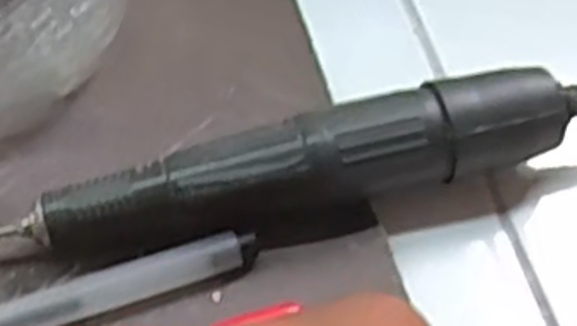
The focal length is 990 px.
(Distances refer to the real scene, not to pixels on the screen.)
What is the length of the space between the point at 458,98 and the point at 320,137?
0.131ft

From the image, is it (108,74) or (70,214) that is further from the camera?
(108,74)

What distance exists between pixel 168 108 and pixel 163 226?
0.055 metres

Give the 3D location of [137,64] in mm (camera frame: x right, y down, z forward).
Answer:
(-47, -31, 309)

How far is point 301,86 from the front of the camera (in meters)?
0.308

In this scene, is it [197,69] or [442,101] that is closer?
[442,101]

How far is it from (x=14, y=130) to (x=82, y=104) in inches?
0.84

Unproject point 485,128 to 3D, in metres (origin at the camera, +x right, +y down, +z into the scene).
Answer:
(0.053, -0.009, 0.266)

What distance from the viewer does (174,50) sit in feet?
1.030

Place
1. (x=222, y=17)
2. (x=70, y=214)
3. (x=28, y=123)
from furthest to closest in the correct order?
(x=222, y=17) > (x=28, y=123) > (x=70, y=214)

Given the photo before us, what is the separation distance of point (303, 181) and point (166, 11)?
92mm

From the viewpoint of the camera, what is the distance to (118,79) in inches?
12.00

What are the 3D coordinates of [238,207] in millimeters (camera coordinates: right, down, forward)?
(-13, 12, 261)

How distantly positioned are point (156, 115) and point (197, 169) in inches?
1.81

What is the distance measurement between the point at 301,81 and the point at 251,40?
0.076 ft

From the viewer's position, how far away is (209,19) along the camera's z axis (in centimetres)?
32.2

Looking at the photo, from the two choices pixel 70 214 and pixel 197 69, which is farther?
pixel 197 69

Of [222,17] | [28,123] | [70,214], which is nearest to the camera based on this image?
[70,214]

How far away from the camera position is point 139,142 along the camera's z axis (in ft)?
0.964

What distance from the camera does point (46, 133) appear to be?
292 millimetres

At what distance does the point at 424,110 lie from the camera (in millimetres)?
268

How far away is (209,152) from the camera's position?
264 mm

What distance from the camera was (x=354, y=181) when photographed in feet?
0.870
